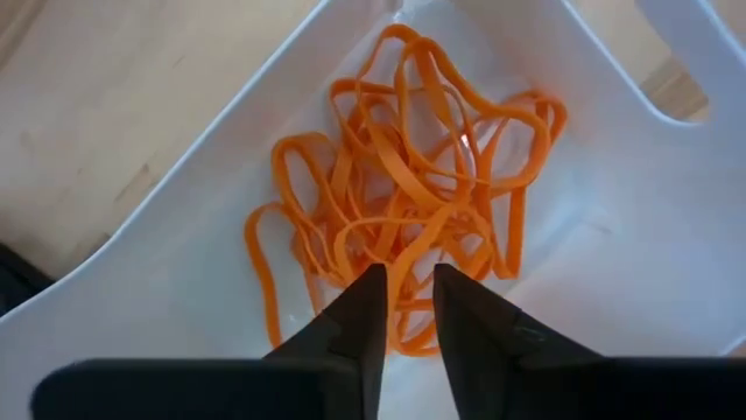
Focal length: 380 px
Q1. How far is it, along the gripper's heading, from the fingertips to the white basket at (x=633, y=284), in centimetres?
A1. 6.3 centimetres along the approach axis.

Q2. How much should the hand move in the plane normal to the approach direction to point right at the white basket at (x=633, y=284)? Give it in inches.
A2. Go 4.5 inches right and 1.5 inches down.

